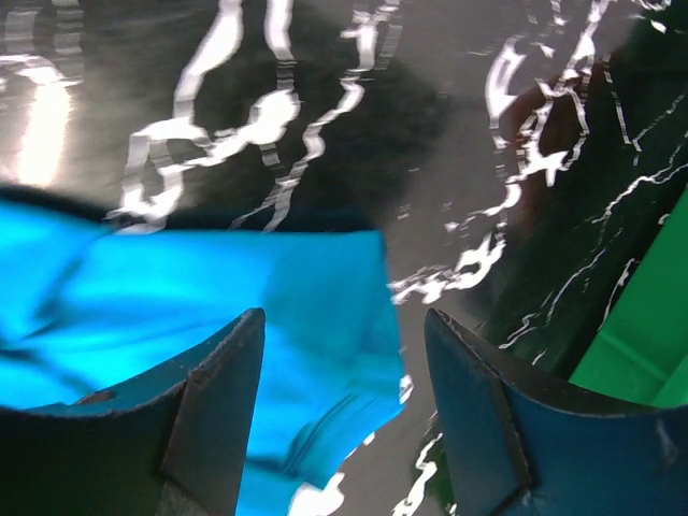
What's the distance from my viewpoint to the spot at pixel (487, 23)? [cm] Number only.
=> 15.0
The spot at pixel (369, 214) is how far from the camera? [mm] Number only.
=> 170
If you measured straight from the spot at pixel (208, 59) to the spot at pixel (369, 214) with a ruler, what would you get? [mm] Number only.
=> 80
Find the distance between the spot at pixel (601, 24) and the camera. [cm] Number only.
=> 15.7
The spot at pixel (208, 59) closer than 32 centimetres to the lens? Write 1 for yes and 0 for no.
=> 1
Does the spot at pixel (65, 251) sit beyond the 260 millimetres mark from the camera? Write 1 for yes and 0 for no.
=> 0
